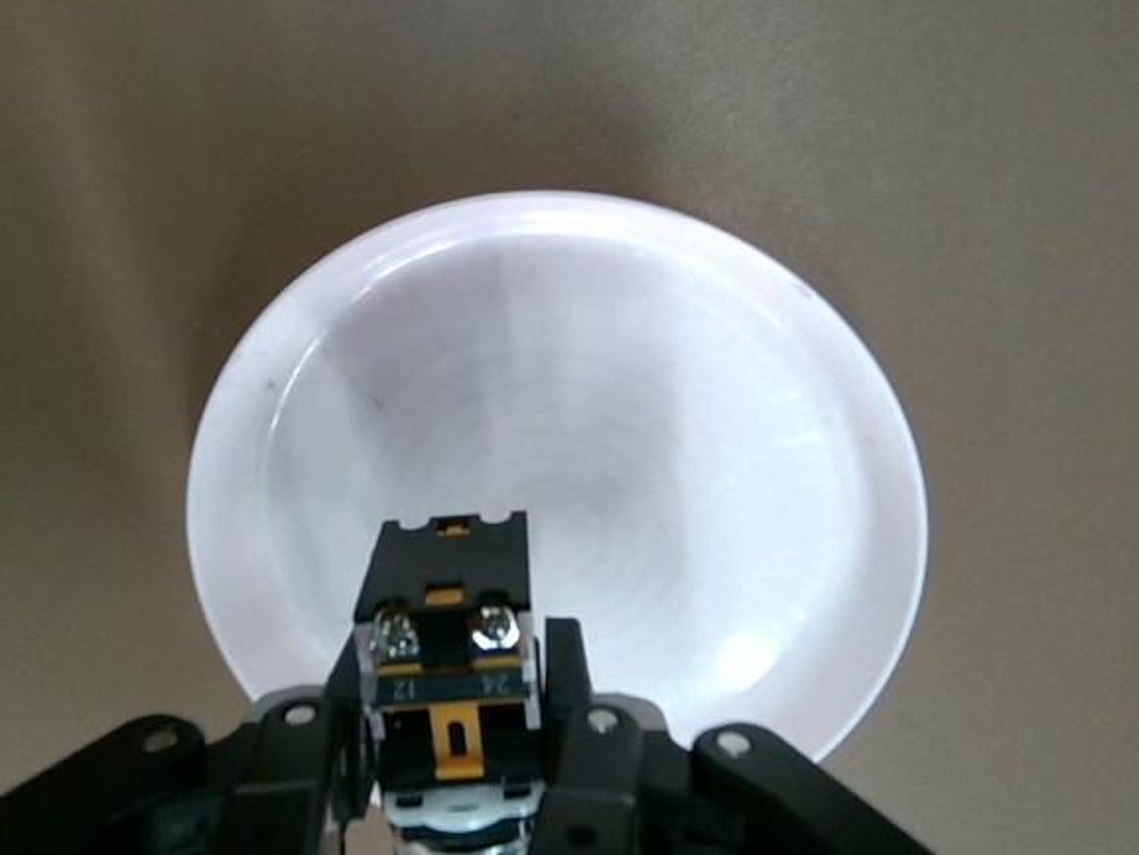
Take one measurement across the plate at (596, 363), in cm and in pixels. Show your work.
Physical size ≈ 17.9 cm
Opposite edges: (201, 421), (924, 500)
Apparent size = sqrt((924 - 201)^2 + (500 - 421)^2) = 727 px
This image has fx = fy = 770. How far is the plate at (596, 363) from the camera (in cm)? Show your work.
Depth = focal length * physical size / apparent size = 770 * 17.9 / 727 = 19.0 cm
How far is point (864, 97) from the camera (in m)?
0.174
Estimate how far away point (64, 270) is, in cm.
19.9
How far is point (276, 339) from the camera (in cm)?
18.5
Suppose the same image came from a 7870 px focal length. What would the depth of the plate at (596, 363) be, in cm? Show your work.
Depth = focal length * physical size / apparent size = 7870 * 17.9 / 727 = 193.8 cm
